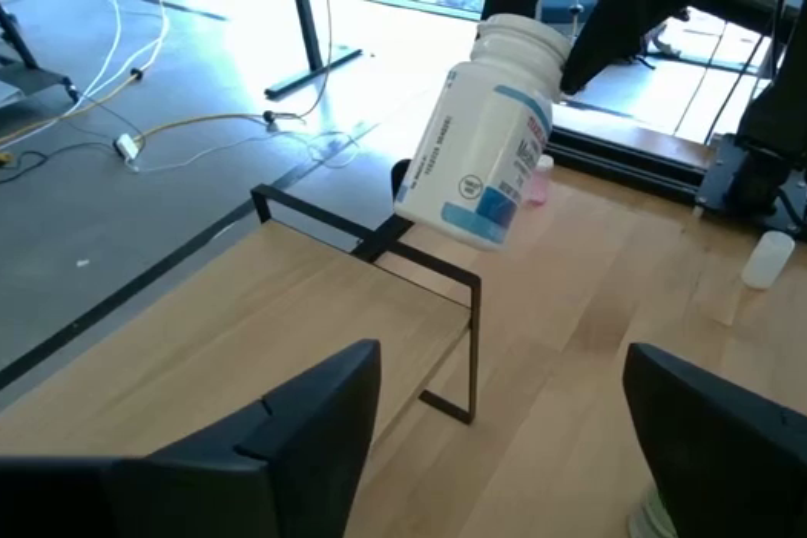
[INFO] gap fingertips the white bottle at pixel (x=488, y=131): 10.9 centimeters
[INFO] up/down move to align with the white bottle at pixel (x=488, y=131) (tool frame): 4.4 centimeters up
